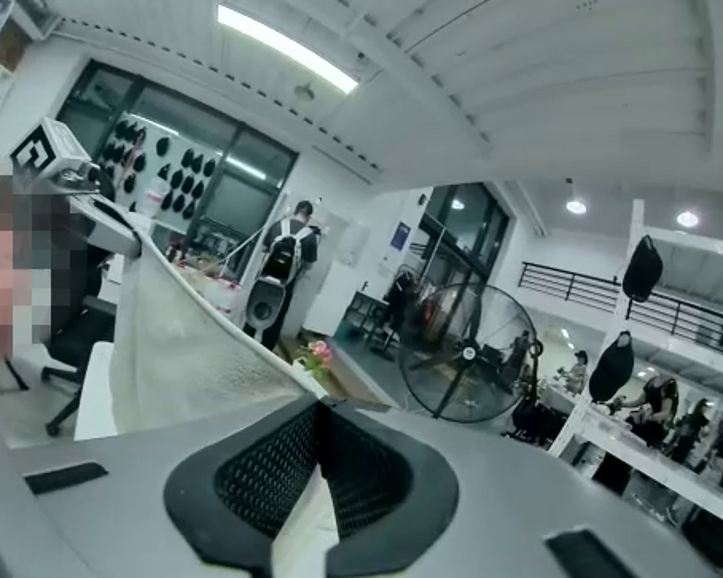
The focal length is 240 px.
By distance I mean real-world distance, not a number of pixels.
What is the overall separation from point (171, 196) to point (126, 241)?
3.421 meters

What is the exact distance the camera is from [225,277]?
10.065 feet

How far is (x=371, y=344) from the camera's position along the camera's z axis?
13.182 ft

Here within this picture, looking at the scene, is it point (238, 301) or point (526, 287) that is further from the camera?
point (526, 287)

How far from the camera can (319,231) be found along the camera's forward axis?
7.360ft

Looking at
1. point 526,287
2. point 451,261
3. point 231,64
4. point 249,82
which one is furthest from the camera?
point 526,287

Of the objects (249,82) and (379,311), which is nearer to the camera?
(249,82)

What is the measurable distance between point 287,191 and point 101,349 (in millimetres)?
2978

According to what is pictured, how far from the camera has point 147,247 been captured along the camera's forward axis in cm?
19.1

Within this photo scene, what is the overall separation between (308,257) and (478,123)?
6.505 feet

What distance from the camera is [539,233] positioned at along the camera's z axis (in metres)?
6.585

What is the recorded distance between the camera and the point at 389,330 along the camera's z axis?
4481 mm

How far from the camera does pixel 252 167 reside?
2946mm

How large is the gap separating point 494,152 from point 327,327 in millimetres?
2836

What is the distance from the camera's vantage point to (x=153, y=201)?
6.492 feet

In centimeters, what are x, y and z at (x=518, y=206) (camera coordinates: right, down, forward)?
(437.7, -220.5, 602.4)

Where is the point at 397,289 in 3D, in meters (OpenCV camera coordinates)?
(0.633, 0.002, 4.273)

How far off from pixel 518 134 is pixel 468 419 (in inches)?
88.25

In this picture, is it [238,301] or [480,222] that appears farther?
[480,222]

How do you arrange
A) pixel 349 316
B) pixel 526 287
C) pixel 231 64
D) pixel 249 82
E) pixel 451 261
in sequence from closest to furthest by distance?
pixel 231 64 < pixel 249 82 < pixel 349 316 < pixel 451 261 < pixel 526 287

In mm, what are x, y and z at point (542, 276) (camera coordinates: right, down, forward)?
(5076, -313, 6131)

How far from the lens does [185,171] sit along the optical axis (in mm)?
2480

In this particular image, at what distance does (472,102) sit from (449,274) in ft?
13.996
